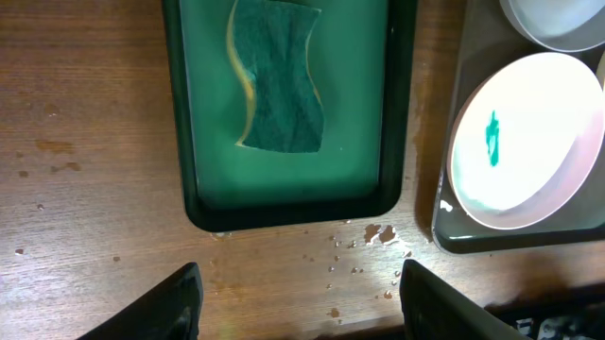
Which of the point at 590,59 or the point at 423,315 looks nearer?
the point at 423,315

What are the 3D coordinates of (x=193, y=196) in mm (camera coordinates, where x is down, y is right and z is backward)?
(22, -94, -261)

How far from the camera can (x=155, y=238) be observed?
11.23 inches

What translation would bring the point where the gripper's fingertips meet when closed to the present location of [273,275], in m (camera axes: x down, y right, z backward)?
(0.077, -0.030, -0.227)

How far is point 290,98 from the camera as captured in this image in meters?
0.247

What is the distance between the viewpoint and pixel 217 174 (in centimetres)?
27.6

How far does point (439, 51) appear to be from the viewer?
0.966 ft

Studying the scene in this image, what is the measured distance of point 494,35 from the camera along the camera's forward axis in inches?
11.84

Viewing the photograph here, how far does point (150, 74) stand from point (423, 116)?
0.254 meters

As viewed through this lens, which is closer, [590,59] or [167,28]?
[167,28]

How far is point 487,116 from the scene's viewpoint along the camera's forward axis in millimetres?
319

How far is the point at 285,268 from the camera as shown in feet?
1.061

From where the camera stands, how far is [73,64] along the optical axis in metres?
0.235

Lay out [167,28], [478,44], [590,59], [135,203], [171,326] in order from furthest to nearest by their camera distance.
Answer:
[590,59] → [478,44] → [135,203] → [167,28] → [171,326]

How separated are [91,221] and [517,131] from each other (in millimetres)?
435

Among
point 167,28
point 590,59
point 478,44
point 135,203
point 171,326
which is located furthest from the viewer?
point 590,59

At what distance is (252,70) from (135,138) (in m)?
0.117

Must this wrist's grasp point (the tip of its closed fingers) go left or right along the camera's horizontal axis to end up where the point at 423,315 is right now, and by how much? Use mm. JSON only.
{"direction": "right", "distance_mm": 32}

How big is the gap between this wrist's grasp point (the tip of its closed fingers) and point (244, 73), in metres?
0.187

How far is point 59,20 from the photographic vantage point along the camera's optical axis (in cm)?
22.6

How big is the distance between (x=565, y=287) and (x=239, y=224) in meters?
0.466

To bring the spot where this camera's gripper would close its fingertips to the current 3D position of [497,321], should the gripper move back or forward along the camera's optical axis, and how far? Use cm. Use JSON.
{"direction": "back", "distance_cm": 3.5}

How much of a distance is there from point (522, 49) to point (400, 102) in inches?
6.29

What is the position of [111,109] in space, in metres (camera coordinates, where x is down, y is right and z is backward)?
(-0.050, -0.157, -0.249)

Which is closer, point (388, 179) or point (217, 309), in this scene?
point (388, 179)

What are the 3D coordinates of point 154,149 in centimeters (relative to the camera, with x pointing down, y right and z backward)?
(-1.8, -12.8, -26.4)
